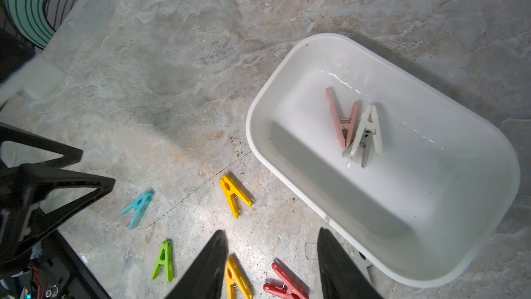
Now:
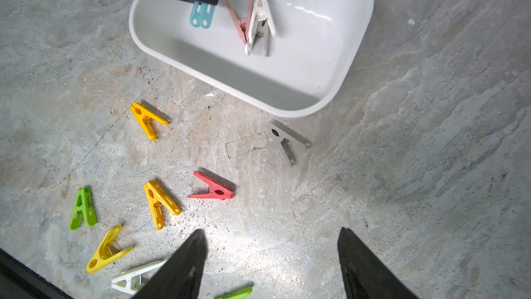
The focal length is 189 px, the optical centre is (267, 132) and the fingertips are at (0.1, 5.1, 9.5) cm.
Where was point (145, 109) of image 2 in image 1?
[233, 184]
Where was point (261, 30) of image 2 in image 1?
[364, 141]
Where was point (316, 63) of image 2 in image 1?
[416, 190]
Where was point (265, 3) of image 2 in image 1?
[375, 119]
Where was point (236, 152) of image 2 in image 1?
[315, 255]
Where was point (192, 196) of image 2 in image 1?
[267, 289]
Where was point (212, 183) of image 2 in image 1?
[289, 282]
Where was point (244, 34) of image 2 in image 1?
[344, 139]
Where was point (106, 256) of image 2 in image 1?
out of view
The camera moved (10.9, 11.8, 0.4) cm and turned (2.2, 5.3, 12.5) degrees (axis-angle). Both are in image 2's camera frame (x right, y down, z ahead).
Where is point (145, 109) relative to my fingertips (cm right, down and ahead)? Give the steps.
Same point in image 1: (233, 184)
Lens distortion: small
With the camera's turn undone = (233, 184) rotated by (-2.2, -5.3, -12.5) degrees = (228, 201)
Shift in y = 201 - 109 = 92 px
Pixels from centre = 201 - 132 = 69 px
Depth = (focal length × move down - pixels from centre × move ahead) / shift = (189 × 11.8 - 69 × 0.4) / 92 = (2230.2 - 27.6) / 92 = 2202.6 / 92 = 23.9 cm
Right of the camera = (x - centre x) × depth / focal length = (145 - 267) × 23.9 / 189 = -15.4 cm
Down from the camera = (y - centre y) × depth / focal length = (109 - 132) × 23.9 / 189 = -2.9 cm
Offset = (right, down, depth) - fingertips = (-15.4, -2.9, 23.9) - (0.1, 5.1, 9.5) = (-15.5, -8.0, 14.4) cm
Between the fingers? no
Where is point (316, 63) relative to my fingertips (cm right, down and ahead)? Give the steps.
Same point in image 1: (416, 190)
Lens distortion: small, but non-square pixels can throw off triangulation
Depth by eye ≈ 24.4 cm
Right of the camera ≈ 6.4 cm
Down from the camera ≈ -8.3 cm
Offset = (right, down, depth) - fingertips = (6.4, -8.3, 24.4) - (0.1, 5.1, 9.5) = (6.3, -13.4, 14.9) cm
Between the fingers? no
